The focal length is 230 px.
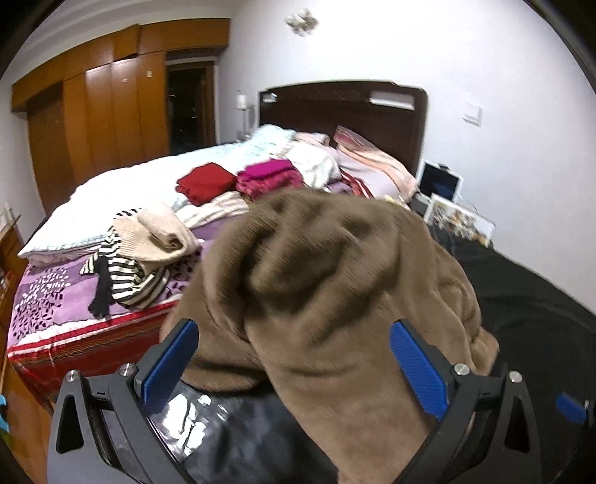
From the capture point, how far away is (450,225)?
74.6 cm

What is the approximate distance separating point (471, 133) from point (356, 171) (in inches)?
26.27

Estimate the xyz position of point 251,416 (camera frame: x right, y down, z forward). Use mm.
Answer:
(-40, 153, 173)

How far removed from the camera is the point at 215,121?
318.4 centimetres

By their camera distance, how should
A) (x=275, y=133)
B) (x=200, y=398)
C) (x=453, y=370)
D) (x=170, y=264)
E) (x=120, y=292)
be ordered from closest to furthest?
(x=453, y=370) → (x=200, y=398) → (x=120, y=292) → (x=170, y=264) → (x=275, y=133)

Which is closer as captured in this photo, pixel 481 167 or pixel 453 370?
pixel 453 370

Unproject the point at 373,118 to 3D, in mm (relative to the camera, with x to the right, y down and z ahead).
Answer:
(458, -780, 1099)

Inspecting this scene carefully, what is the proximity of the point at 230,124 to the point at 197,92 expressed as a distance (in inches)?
46.55

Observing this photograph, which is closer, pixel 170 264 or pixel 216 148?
pixel 170 264

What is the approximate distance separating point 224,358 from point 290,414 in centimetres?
8.3

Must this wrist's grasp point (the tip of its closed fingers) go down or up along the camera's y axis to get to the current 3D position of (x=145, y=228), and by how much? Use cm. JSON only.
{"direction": "up", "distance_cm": 12.5}

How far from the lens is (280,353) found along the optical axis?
15.1 centimetres

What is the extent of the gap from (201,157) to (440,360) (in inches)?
65.13

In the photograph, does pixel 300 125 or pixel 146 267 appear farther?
pixel 300 125

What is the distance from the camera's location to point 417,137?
0.929 m

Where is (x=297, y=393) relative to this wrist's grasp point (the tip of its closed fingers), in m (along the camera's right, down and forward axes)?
(0.003, 0.065, 0.012)

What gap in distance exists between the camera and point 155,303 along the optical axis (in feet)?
2.145

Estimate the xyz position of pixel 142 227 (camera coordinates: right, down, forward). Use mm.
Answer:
(-531, -92, 676)

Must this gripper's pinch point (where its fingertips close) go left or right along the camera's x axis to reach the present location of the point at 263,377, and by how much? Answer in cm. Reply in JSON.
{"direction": "left", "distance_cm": 2.8}

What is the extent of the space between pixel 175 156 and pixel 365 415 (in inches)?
73.10

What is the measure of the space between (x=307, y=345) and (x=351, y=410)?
0.188ft

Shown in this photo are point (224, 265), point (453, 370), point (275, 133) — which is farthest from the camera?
point (275, 133)

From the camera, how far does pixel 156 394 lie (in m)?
0.059

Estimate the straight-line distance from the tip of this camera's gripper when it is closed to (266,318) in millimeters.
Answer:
39

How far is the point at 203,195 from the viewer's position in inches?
37.76

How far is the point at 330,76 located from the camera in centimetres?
122.6

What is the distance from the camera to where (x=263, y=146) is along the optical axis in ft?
4.510
